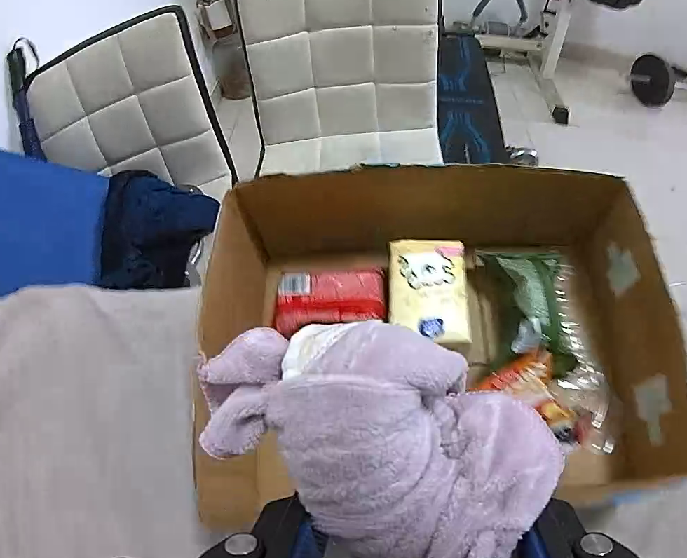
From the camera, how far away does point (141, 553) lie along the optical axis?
29.2 centimetres

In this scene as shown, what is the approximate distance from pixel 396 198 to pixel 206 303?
167mm

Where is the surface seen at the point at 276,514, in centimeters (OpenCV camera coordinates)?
(-1.6, 5.0, 8.3)

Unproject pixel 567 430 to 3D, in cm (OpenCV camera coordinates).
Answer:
(15.9, 10.6, 26.3)

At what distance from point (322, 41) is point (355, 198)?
0.60 metres

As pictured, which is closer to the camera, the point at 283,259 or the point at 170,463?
the point at 170,463

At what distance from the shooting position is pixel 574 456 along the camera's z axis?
0.29 metres

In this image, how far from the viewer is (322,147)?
0.94 metres

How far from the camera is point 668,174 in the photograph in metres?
1.37

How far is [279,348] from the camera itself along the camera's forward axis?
98 mm

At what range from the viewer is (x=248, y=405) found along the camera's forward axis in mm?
92

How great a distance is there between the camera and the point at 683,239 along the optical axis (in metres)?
1.21

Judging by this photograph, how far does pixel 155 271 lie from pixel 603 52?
224.0cm

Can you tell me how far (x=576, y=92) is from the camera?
1.64 metres

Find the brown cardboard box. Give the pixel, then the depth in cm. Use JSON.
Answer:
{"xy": [643, 307], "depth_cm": 27.8}

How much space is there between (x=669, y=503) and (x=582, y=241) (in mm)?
268

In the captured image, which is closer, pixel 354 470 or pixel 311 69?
pixel 354 470

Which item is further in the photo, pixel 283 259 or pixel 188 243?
pixel 188 243
